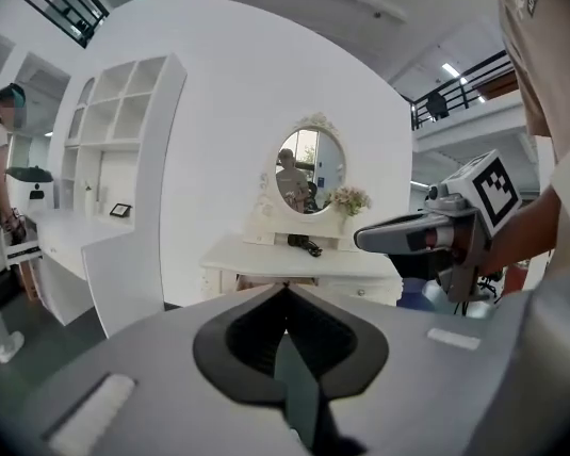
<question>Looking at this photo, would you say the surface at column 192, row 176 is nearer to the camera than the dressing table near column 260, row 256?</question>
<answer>No.</answer>
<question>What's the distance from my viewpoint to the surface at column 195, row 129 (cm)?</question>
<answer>That's 85.8 cm.</answer>
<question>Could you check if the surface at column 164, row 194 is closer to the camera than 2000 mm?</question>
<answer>Yes.</answer>
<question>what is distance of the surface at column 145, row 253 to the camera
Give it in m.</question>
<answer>Somewhere near 0.840 m.</answer>
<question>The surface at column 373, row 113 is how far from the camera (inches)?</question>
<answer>The surface at column 373, row 113 sits about 37.2 in away.</answer>
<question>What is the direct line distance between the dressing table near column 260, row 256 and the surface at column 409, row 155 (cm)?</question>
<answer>I'd say 138.9 cm.</answer>
